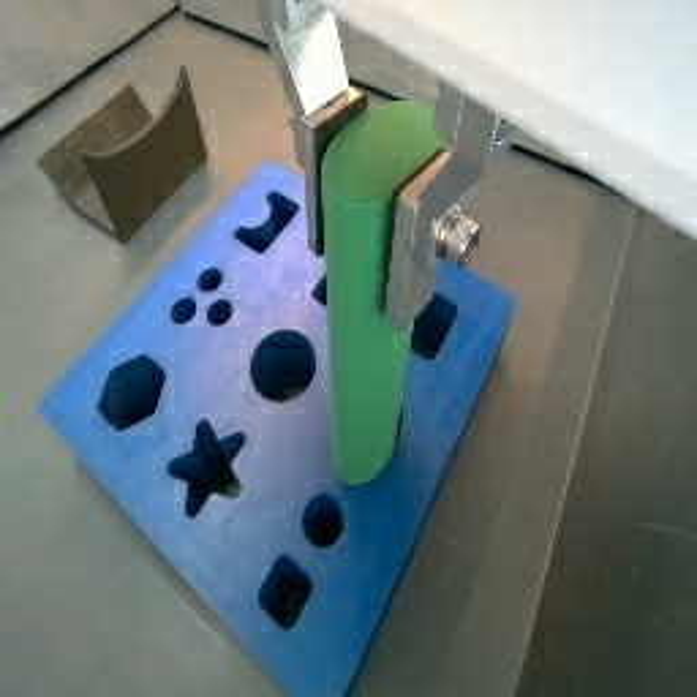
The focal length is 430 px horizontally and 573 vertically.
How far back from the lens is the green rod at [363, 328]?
The depth is 156 mm.

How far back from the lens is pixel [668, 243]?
The depth is 313 mm.

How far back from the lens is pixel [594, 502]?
The depth is 251 mm.

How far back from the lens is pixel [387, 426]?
The depth is 211 mm.

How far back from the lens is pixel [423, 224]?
The depth is 114 mm.

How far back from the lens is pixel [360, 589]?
The depth is 215 mm.

